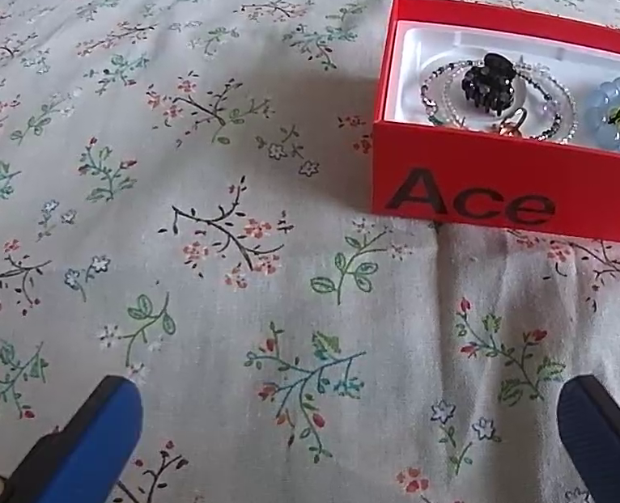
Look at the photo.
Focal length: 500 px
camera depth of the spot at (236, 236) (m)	0.214
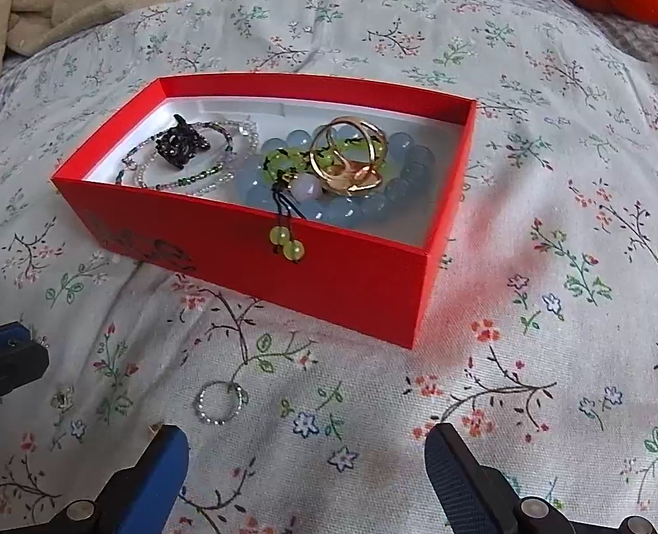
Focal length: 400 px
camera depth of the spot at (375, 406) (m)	0.131
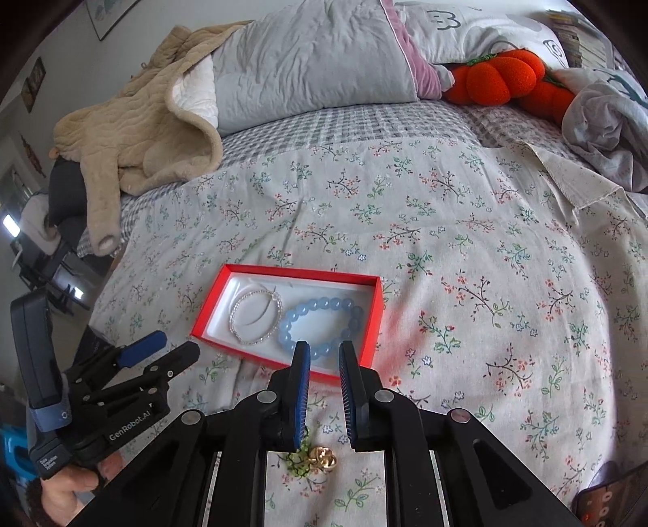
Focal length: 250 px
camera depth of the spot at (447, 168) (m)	0.328
